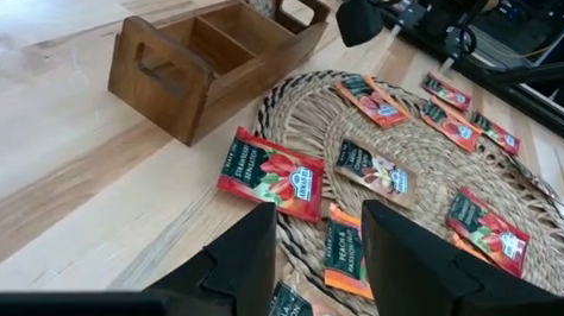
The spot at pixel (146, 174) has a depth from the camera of 0.247 meters.
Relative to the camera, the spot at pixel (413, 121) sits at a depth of 0.444 meters.
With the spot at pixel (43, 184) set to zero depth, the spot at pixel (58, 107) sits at 0.042 meters.
